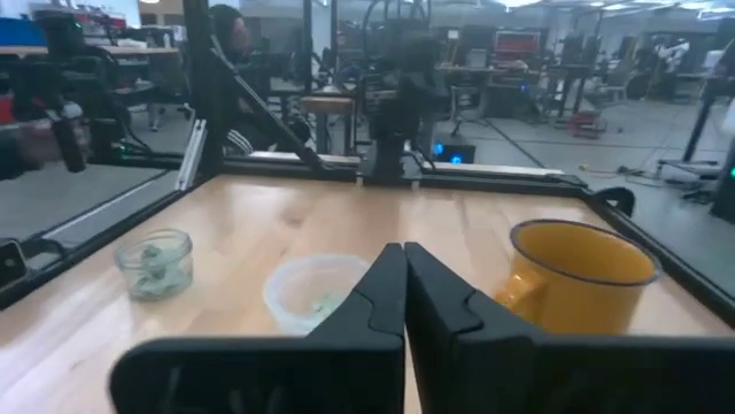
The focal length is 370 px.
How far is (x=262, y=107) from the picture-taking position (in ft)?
2.298

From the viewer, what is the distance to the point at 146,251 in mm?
398

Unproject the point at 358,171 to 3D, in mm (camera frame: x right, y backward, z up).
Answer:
(-16, -725, 72)

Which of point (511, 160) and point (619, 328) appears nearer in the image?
point (619, 328)

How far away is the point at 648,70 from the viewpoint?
444.1cm

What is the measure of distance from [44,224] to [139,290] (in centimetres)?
247.9

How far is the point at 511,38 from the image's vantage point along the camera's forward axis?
4527 mm

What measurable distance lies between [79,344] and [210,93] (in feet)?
1.679

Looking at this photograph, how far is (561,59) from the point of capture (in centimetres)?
453.8

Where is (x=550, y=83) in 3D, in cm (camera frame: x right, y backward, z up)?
(230.8, -464.2, 157.8)

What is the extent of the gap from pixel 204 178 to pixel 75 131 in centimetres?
22.3

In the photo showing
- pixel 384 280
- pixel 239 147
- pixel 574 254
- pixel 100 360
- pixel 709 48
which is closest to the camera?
pixel 384 280

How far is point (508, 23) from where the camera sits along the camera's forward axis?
4.473m

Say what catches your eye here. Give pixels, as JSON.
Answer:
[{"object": "plastic tub", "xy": [281, 301]}]

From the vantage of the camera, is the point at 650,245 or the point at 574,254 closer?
the point at 574,254

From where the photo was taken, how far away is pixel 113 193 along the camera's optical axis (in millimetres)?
2683

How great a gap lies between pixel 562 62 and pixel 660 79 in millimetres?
1170

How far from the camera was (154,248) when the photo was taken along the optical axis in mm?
399
